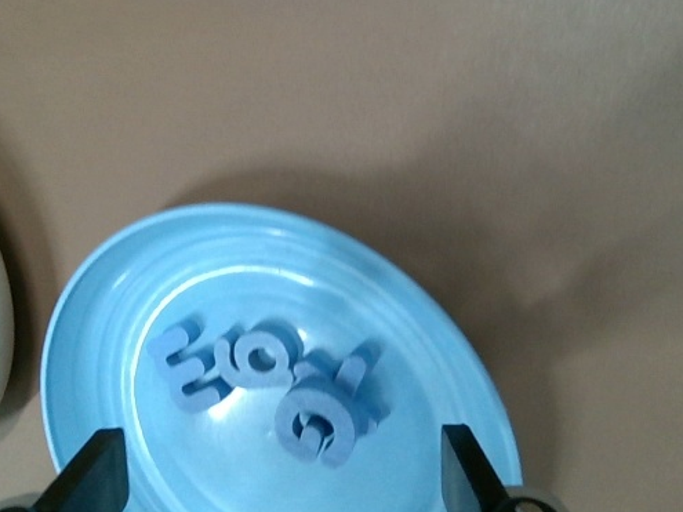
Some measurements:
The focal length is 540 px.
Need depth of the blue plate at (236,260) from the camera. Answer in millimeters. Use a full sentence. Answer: The distance from the camera to the blue plate at (236,260) is 199 mm.
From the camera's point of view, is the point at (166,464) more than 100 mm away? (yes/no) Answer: Yes.
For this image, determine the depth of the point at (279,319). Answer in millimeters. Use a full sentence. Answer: The estimated depth of the point at (279,319) from the camera is 203 mm.
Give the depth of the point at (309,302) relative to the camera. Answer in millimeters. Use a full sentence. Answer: The point at (309,302) is at a depth of 198 mm.
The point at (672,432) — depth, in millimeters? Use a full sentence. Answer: The depth of the point at (672,432) is 178 mm.
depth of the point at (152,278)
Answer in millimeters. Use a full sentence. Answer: The point at (152,278) has a depth from the camera of 209 mm.
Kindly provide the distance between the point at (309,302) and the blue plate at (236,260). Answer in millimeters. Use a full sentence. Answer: The blue plate at (236,260) lies at a distance from the point at (309,302) of about 32 mm.
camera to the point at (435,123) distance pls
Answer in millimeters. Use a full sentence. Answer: The point at (435,123) appears at a camera distance of 177 mm.
